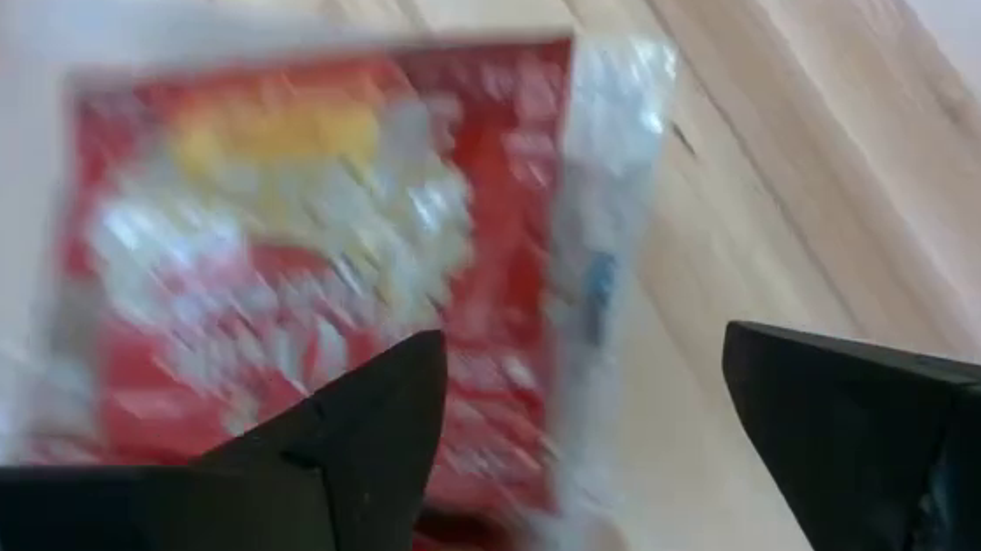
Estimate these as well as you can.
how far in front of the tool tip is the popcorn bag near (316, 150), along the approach Roughly 5.9 cm.
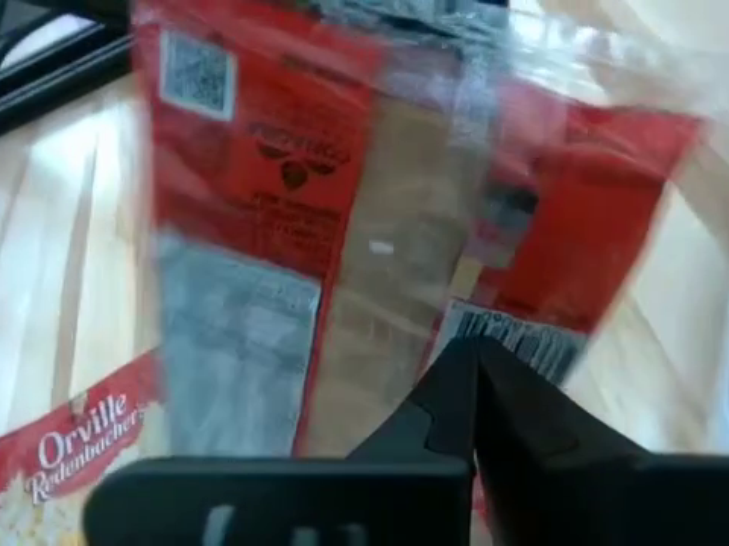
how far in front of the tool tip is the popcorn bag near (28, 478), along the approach Roughly 9.9 cm.
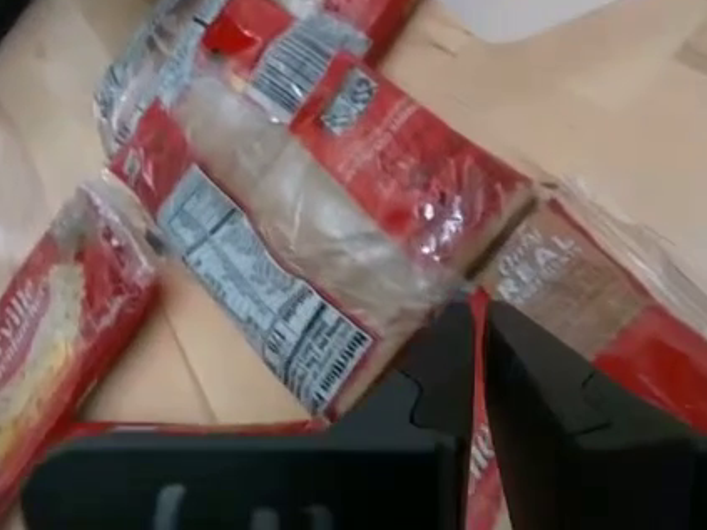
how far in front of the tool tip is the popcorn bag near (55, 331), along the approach Roughly 12.9 cm.
